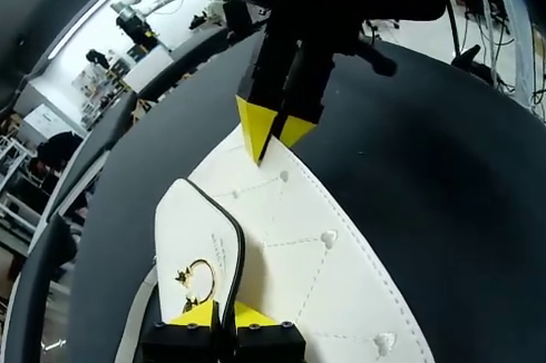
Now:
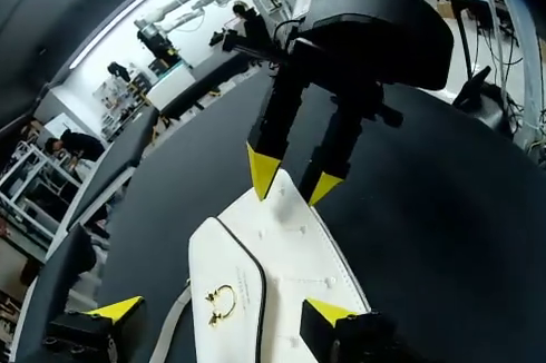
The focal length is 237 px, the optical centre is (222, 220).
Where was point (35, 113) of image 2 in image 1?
[14, 106]
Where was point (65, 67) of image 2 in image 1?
[44, 57]
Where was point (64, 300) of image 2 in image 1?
[45, 293]
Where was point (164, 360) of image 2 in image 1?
[137, 351]
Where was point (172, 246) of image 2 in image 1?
[144, 224]
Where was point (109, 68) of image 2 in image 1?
[88, 56]
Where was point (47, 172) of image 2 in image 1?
[28, 165]
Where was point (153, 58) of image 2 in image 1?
[132, 44]
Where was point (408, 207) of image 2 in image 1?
[411, 161]
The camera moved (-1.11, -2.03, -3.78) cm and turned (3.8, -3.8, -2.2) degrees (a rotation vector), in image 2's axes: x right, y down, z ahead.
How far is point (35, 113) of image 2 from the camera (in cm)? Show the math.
Same point in image 1: (14, 106)
Lens distortion: too large to triangulate
Depth by eye: about 381.1 cm
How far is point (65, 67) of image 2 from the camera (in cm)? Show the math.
Same point in image 1: (44, 57)
Lens distortion: too large to triangulate
Depth by eye: about 339.6 cm
